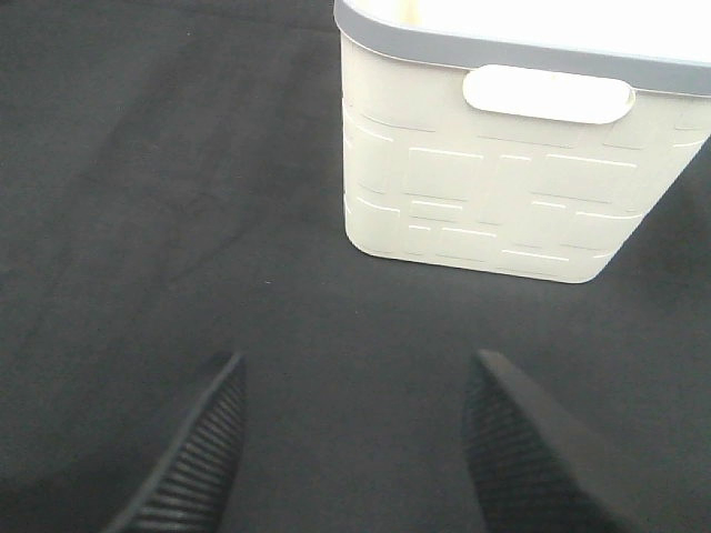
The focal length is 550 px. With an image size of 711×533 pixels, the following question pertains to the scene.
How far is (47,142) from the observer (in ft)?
1.727

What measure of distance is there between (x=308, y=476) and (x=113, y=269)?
22.2cm

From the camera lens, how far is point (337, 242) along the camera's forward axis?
18.39 inches

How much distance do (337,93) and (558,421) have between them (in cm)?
55.2

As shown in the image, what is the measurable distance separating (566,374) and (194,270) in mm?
289

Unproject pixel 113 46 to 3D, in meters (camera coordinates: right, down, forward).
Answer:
(-0.275, -0.229, 0.639)

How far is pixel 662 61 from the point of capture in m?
0.289

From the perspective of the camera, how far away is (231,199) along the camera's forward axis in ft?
1.618

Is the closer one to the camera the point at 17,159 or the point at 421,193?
the point at 421,193

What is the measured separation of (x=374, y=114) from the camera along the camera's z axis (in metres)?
0.342

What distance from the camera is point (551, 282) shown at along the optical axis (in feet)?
1.485

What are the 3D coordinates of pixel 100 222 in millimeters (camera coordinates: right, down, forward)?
(-213, -21, 466)

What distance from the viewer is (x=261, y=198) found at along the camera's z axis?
1.629ft

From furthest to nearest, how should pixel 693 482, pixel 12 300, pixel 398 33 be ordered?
1. pixel 12 300
2. pixel 693 482
3. pixel 398 33

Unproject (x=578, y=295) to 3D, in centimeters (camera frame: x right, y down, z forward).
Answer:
(17.7, 3.9, 44.5)

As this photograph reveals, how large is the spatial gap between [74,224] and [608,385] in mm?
431

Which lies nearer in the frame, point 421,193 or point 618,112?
point 618,112

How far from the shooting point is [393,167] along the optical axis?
0.371 meters

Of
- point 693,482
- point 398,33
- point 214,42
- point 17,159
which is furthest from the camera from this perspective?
point 214,42

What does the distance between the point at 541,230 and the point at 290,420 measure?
0.724ft

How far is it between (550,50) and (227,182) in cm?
31.0

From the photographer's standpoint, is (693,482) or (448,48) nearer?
(448,48)

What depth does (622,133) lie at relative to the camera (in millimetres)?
327
